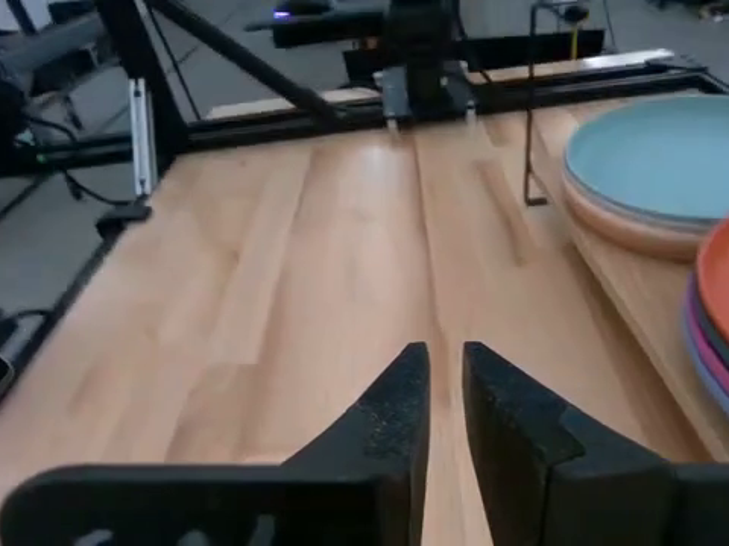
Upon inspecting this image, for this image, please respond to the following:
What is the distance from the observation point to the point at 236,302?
17.46 inches

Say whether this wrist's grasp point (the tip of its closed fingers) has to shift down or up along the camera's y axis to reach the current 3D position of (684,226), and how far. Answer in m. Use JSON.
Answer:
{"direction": "up", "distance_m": 0.049}

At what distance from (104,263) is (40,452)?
0.756 feet

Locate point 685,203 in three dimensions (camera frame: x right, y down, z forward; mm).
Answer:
(236, -51, 341)

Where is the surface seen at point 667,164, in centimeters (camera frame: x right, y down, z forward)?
(24.5, -8.8, 37.7)

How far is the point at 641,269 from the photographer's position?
318 mm

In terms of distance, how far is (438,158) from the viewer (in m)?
0.592

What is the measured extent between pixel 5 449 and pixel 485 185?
18.39 inches

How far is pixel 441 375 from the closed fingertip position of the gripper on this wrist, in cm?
23.9

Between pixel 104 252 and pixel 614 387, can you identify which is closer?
pixel 614 387

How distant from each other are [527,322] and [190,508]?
354 millimetres

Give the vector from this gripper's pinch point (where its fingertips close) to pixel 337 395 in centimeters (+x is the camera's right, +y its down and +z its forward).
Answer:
(-3.7, 6.5, 23.5)

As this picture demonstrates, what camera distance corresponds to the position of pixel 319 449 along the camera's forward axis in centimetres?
6.2

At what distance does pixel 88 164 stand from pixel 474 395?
80.9cm

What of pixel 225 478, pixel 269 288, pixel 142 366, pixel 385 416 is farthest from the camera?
pixel 269 288

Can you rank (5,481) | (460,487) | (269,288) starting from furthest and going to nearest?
(269,288) > (5,481) > (460,487)

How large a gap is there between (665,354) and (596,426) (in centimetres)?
24.1

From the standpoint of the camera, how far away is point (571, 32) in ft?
4.167

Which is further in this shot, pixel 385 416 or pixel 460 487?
pixel 460 487

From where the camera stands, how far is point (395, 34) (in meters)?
0.619

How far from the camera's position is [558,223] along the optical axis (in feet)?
1.481

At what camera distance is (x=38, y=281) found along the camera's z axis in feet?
1.768

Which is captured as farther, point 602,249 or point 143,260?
point 143,260

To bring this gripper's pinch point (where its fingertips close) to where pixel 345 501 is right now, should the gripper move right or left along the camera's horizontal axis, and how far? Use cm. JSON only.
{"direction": "left", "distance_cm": 2.1}

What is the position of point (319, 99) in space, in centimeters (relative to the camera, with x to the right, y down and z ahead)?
(-6.0, -23.8, 68.3)

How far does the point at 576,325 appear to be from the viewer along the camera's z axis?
1.152 ft

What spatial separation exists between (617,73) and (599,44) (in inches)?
30.41
